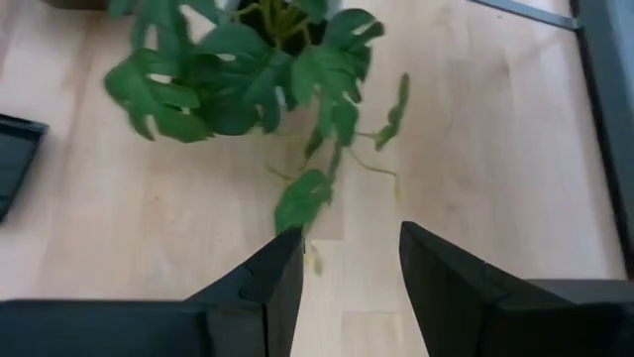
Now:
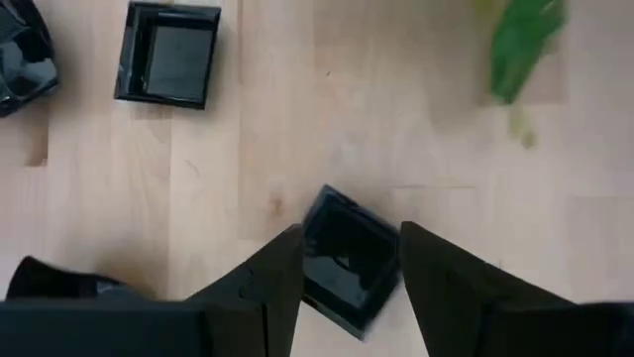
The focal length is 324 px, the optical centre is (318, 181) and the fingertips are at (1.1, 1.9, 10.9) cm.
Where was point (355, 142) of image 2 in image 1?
[173, 261]
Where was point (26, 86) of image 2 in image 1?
out of view
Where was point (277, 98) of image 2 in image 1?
[99, 214]
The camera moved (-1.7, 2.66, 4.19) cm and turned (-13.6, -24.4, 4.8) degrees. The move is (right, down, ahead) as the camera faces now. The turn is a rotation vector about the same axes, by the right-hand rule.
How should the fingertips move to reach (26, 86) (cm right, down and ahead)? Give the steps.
Same point in image 1: out of view, so can't triangulate
Estimated depth ≈ 20.0 cm
Right of the camera ≈ -18.3 cm
Down from the camera ≈ -5.9 cm
Offset = (right, down, depth) − fingertips = (-18.3, -5.9, 20.0) − (1.1, 1.9, 10.9) = (-19.4, -7.8, 9.1) cm
If I closed now, would that point be between the fingertips? no
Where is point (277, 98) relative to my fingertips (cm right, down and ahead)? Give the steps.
Same point in image 1: (99, 214)
Lens distortion: small
With the camera's turn undone = (99, 214) rotated by (13.6, 24.4, -4.8) degrees = (263, 147)
Parallax in y = 147 − 98 = 49 px
Pixels from centre = 147 − 181 = -34 px
Depth = (focal length × move down − pixels from centre × move ahead) ÷ parallax = (324 × 2.66 − (-34) × 4.19) ÷ 49 = (861.84 − (-142.46)) ÷ 49 = 1004.3 ÷ 49 = 20.5 cm
Right of the camera = (x − centre x) × depth ÷ focal length = (277 − 318) × 20.5 ÷ 324 = -2.6 cm
Down from the camera = (y − centre y) × depth ÷ focal length = (98 − 181) × 20.5 ÷ 324 = -5.3 cm
Offset = (right, down, depth) − fingertips = (-2.6, -5.3, 20.5) − (1.1, 1.9, 10.9) = (-3.7, -7.2, 9.6) cm
If I closed now, would that point be between the fingertips? no
